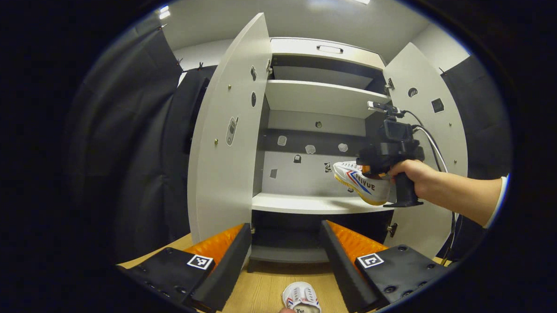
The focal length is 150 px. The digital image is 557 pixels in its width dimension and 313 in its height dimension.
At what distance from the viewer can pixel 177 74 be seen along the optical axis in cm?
79.3

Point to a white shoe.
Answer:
(302, 301)

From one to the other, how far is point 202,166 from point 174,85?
1120 millimetres

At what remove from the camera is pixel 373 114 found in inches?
21.37

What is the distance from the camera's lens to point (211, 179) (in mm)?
187

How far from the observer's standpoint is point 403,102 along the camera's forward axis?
32.4cm

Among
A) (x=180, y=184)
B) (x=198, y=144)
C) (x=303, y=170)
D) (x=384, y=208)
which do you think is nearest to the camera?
(x=198, y=144)

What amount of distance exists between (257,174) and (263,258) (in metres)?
0.331

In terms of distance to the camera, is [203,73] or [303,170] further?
[203,73]

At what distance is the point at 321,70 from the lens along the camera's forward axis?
1.664 ft

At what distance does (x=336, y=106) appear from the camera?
0.548 metres

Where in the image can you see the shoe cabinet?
[320, 140]

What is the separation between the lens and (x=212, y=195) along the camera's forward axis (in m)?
0.189

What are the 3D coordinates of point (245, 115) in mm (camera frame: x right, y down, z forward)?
(-70, -99, 301)

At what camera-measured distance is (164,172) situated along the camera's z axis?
0.753m

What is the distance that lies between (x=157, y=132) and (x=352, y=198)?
1.140m

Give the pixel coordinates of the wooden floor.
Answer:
(262, 289)

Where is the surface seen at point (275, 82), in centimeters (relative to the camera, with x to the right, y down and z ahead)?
(-1.1, -27.3, 43.1)

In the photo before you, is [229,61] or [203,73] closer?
[229,61]

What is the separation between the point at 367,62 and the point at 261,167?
66.8 cm
